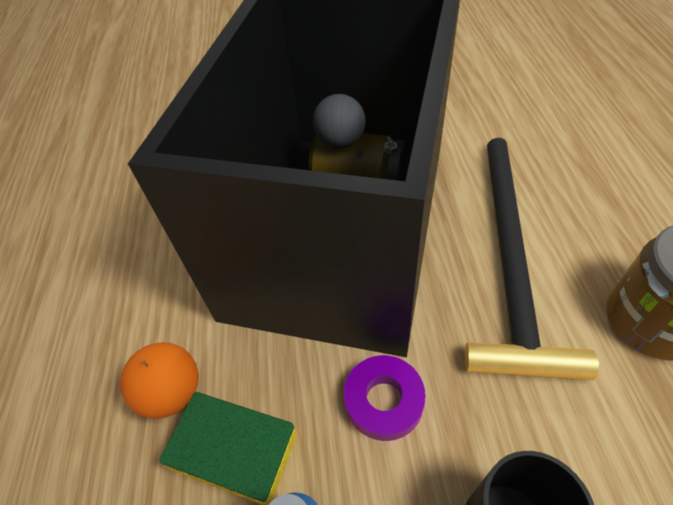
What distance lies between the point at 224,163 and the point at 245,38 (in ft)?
0.611

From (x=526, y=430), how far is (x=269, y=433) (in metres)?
0.220

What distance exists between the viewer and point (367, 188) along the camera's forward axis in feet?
0.966

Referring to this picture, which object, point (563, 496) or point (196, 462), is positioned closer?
point (563, 496)

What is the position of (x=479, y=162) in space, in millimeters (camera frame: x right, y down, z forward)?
(183, -115, 614)

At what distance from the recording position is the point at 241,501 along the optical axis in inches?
15.53

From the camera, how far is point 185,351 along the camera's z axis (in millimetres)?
434

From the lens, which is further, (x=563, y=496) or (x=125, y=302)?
(x=125, y=302)

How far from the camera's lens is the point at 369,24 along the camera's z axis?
1.658 feet

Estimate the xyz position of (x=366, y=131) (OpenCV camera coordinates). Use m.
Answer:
(0.039, -0.156, 0.619)

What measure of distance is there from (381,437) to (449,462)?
0.060 m

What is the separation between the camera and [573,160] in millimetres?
605

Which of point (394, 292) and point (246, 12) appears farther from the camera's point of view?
point (246, 12)

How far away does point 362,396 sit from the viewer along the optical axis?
1.380 feet

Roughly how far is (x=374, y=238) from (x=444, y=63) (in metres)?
0.154

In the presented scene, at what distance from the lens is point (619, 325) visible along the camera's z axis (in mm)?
447

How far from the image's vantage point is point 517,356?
42.6 centimetres
